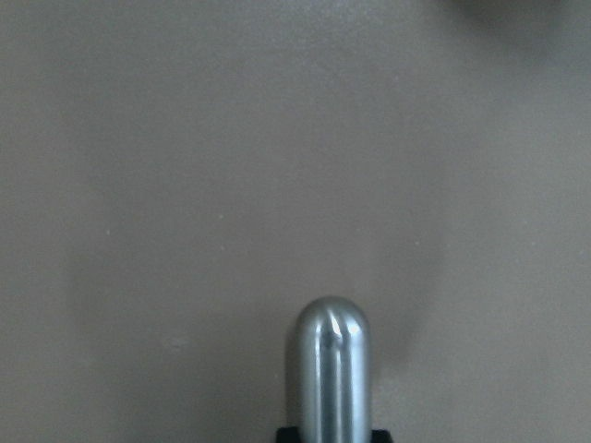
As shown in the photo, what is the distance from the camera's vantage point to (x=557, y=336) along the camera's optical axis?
0.542 ft

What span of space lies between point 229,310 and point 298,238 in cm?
3.7

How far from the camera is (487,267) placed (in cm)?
16.1

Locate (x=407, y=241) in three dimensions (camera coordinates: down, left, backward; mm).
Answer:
(8, -41, -158)

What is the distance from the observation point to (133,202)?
152 millimetres

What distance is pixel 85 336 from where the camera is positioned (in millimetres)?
156

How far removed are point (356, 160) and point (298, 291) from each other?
0.052m

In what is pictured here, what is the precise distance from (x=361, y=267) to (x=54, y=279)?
0.111 m

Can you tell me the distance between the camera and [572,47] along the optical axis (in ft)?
0.502

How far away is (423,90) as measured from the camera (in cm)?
15.2

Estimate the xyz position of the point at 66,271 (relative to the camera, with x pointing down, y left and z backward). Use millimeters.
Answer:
(19, 82, -153)

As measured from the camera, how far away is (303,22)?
148 mm

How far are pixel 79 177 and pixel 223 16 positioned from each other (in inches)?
2.95

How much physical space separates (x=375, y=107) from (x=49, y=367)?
152 millimetres

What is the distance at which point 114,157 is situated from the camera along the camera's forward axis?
0.149m

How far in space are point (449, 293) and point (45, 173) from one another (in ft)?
0.499

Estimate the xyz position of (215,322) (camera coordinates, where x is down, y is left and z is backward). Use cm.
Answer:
(3.8, 3.0, -15.8)

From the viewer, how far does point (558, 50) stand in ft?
0.501
